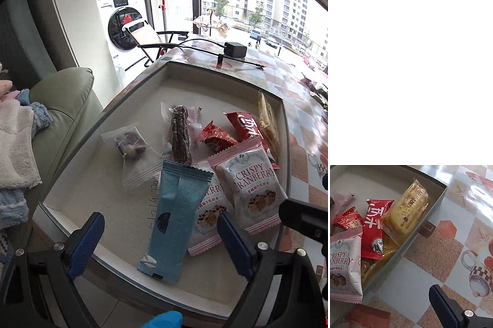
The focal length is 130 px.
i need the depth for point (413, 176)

195 millimetres.

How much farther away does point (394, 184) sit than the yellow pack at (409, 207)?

52 millimetres.

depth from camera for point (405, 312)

150 millimetres.

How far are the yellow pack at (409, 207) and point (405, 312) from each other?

130 millimetres.

